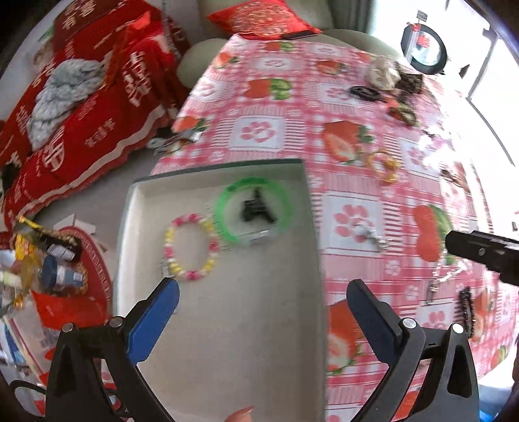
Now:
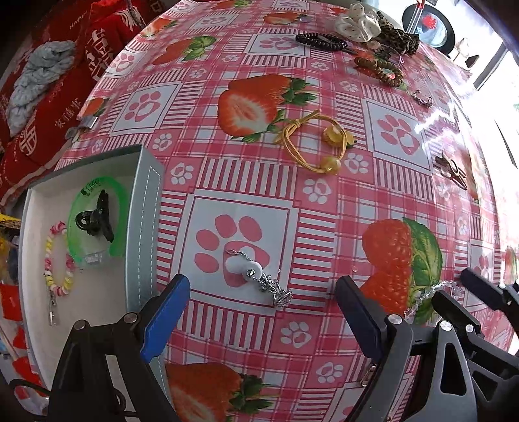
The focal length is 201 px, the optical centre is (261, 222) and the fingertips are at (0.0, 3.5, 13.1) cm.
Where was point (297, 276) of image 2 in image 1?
[387, 234]
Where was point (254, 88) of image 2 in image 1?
[340, 130]
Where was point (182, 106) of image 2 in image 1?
[295, 137]
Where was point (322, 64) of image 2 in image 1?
[370, 113]
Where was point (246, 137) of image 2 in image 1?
[346, 162]
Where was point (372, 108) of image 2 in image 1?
[403, 143]
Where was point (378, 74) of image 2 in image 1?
[402, 118]
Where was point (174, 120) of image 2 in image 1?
[292, 146]
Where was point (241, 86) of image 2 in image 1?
[332, 128]
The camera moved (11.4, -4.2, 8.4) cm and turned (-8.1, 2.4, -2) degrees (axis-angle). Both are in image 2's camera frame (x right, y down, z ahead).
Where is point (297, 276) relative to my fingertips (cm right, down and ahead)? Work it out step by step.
Match in image 1: (387, 234)
Lens distortion: too large to triangulate
Depth by eye ≈ 11.8 cm
Right of the camera ≈ 2.2 cm
Down from the camera ≈ 3.3 cm
Offset = (right, down, depth) - fingertips = (2.2, 3.3, 11.8) - (0.0, 3.5, 13.1) = (2.2, -0.2, -1.3) cm
Would closing now pinch that exact spot? maybe
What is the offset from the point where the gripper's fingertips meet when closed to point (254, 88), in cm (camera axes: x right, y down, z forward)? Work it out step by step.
Match in image 1: (340, 130)
Lens distortion: too large to triangulate
Depth by eye ≈ 15.3 cm
Right of the camera ≈ -0.7 cm
Down from the camera ≈ -12.2 cm
Offset = (right, down, depth) - fingertips = (-0.7, -12.2, 15.3) - (0.0, 3.5, 13.1) = (-0.7, -15.7, 2.2) cm
Would closing now pinch that exact spot? no
